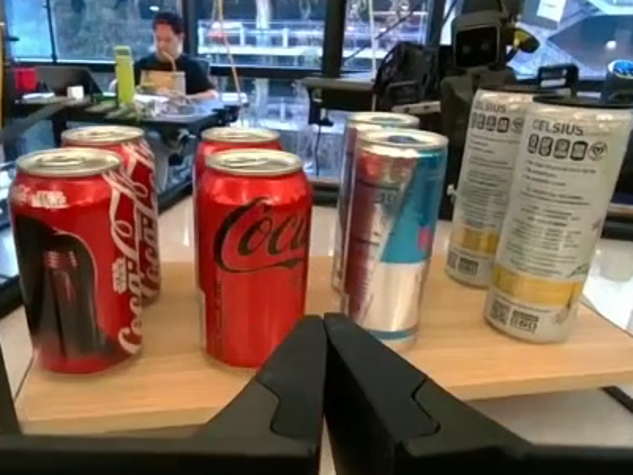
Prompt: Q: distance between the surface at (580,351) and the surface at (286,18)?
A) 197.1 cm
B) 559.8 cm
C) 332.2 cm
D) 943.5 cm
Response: C

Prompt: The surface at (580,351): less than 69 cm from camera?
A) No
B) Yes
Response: B

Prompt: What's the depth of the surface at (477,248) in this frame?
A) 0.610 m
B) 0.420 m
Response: B

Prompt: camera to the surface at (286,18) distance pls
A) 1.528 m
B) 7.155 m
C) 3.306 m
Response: C

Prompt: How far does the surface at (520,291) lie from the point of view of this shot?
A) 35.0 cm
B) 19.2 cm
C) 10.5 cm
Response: A

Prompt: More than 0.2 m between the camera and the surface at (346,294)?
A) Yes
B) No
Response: A

